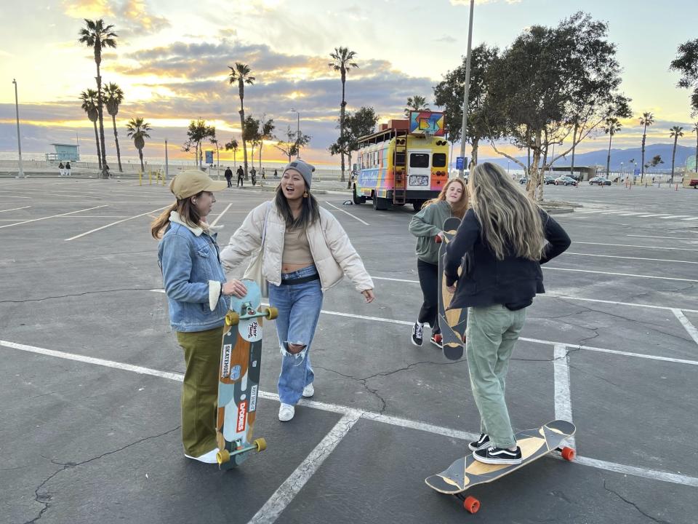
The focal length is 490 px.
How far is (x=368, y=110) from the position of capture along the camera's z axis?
5625 cm

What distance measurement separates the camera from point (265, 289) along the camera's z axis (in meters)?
3.73

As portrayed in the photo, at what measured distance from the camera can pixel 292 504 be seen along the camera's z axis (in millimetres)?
2805

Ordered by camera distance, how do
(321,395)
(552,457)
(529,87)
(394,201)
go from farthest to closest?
(529,87) > (394,201) > (321,395) > (552,457)

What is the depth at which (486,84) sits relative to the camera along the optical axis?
28.0 metres

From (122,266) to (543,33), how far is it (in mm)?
23555

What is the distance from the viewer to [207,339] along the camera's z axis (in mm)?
3049

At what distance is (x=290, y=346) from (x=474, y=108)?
34136mm

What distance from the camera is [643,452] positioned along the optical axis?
340 cm

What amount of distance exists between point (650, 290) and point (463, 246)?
701 cm

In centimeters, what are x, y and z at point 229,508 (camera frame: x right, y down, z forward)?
(-67, 138, 276)

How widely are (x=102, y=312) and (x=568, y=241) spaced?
5.59 meters

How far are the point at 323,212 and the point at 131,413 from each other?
2.13 metres

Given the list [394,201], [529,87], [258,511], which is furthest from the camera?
[529,87]

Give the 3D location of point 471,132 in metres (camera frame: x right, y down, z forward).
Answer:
(9.05, -9.53, 36.47)

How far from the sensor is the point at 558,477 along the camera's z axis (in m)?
3.12

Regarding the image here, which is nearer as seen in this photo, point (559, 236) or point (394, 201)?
point (559, 236)

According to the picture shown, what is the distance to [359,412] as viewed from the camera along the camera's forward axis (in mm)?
3906

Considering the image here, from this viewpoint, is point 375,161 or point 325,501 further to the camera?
point 375,161

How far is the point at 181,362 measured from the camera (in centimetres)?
475

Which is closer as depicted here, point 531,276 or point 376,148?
point 531,276

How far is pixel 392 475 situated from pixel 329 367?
1771mm

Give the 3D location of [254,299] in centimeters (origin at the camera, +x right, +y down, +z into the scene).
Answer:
(-57, 23, 298)
